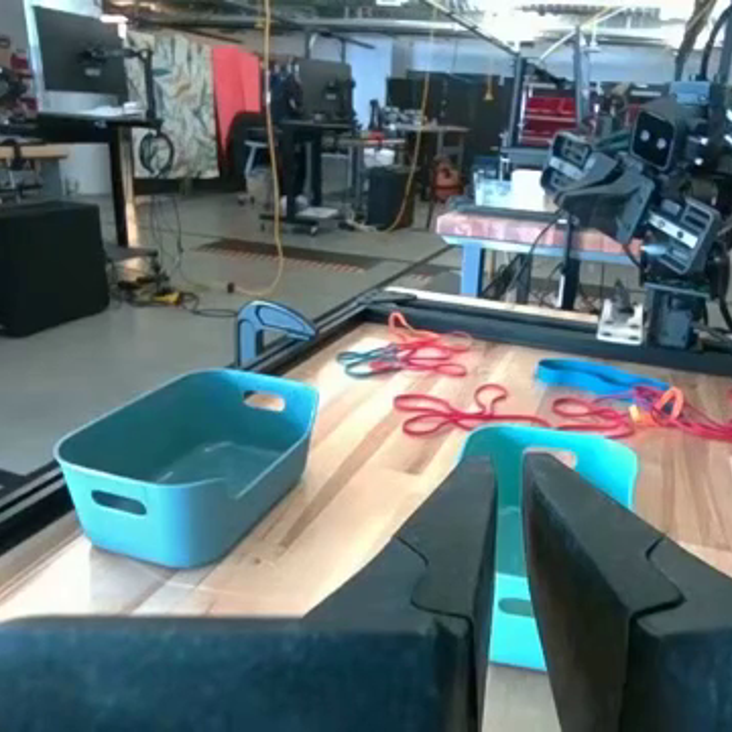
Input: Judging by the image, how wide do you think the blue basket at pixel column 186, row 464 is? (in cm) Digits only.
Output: 15.7
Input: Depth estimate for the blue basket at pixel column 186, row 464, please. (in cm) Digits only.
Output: 45.1
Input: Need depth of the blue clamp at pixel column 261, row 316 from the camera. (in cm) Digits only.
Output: 69.5
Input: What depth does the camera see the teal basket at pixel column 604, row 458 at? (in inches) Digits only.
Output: 15.8
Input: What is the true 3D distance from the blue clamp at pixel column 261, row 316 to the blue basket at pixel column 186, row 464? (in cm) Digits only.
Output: 27.4
